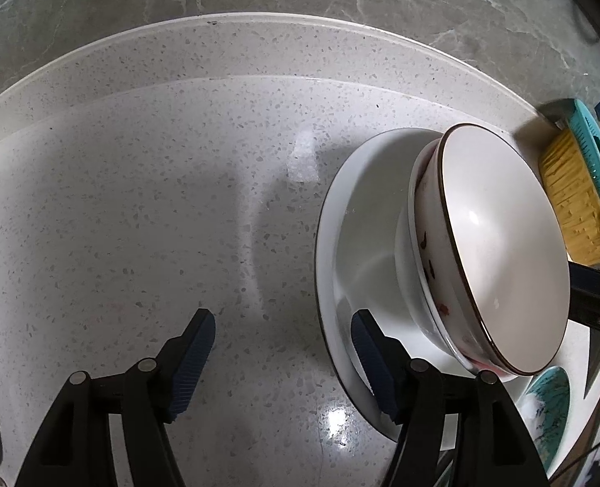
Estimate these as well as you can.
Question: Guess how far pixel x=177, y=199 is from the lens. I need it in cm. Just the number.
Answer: 15.2

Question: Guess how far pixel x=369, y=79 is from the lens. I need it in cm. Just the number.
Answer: 22.2

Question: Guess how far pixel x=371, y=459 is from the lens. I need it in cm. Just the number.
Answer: 11.7

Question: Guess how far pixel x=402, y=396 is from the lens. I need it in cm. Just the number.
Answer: 6.6

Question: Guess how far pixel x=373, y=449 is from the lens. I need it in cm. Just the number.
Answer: 12.0

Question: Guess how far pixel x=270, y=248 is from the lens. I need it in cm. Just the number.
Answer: 15.2

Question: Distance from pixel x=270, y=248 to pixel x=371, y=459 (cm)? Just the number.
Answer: 15.2

